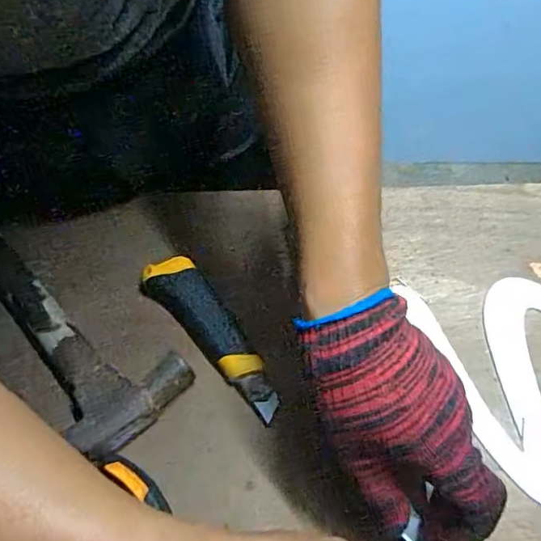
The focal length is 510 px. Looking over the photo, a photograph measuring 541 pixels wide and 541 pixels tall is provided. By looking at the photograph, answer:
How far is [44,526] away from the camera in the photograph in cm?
22.6

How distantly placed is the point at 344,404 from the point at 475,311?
185 millimetres

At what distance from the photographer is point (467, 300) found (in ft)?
1.313

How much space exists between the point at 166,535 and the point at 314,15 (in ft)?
0.878

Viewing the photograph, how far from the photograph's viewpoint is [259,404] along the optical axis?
382 mm

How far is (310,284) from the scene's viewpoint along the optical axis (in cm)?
27.5

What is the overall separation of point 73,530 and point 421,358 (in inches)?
7.10

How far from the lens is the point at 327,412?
0.270 m

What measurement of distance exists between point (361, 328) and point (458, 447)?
8.0 cm

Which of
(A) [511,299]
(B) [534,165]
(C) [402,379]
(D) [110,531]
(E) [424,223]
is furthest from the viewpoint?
(B) [534,165]

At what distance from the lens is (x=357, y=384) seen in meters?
0.261

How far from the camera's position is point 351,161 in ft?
0.925

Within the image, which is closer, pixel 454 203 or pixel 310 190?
pixel 310 190

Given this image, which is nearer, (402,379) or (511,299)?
(402,379)

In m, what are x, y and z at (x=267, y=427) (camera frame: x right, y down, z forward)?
(0.000, 0.113, 0.374)

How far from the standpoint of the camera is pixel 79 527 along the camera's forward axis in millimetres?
229

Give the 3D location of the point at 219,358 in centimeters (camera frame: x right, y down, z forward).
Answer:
(-3.7, 6.8, 40.3)

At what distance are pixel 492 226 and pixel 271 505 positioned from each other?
11.40 inches

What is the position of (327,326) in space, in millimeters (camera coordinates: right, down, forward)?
(31, 29, 267)

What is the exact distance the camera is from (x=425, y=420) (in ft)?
0.832

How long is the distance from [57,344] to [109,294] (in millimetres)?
63

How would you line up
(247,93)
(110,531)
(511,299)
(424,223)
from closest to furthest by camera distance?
(110,531)
(511,299)
(424,223)
(247,93)
